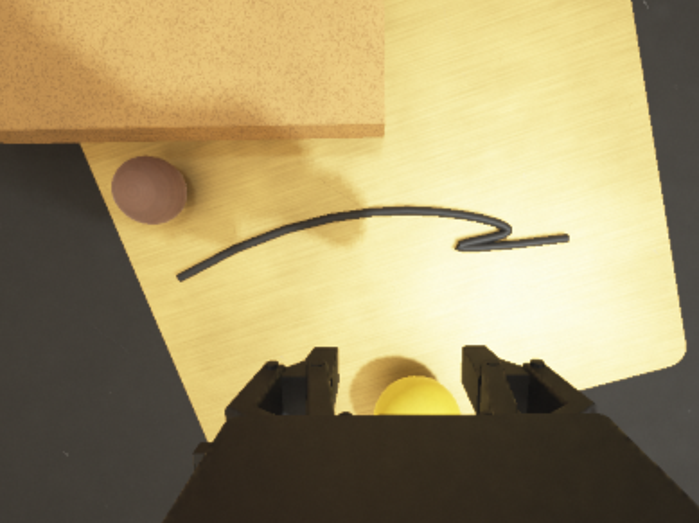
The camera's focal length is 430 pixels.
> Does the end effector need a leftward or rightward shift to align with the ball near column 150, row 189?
left
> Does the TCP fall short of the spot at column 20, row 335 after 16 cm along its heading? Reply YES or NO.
NO
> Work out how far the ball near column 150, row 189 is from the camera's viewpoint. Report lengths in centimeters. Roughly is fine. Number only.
24
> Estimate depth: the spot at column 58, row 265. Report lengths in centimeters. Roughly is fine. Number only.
29
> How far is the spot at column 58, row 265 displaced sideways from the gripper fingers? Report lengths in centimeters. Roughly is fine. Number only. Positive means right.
-22
